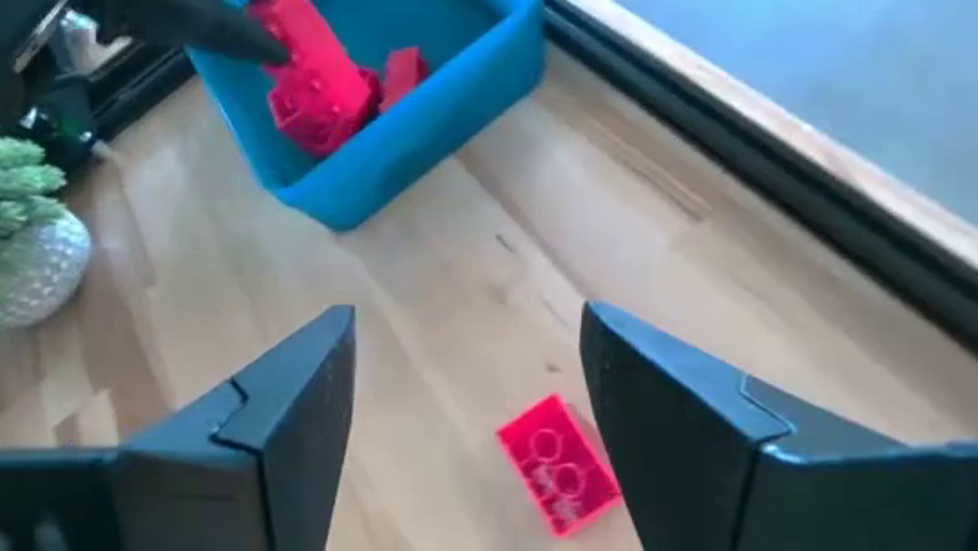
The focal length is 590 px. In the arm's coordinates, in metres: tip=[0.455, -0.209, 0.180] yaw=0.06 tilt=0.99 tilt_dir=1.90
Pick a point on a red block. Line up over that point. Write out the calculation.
Red block: at (571, 481)
Spot straight below the gripper: (592, 476)
Offset right in the picture ~ -0.008 m
Offset up in the picture ~ -0.001 m
Picture right, in the arm's axes = (cos(yaw), sin(yaw)) = (cos(0.06), sin(0.06)) = (0.998, 0.060)
Picture up, in the arm's axes = (-sin(yaw), cos(yaw)) = (-0.060, 0.998)
Move = offset right * picture right + offset up * picture up = -0.008 * (0.998, 0.060) + (-0.001) * (-0.060, 0.998) = (-0.008, -0.001) m
Goal = tip + move = (0.455, -0.209) + (-0.008, -0.001) = (0.447, -0.210) m
Length of the move = sqrt((-0.008)**2 + (-0.001)**2) = 0.008 m
Lined up already (within 0.02 m)? 0.008 < 0.02, so yes
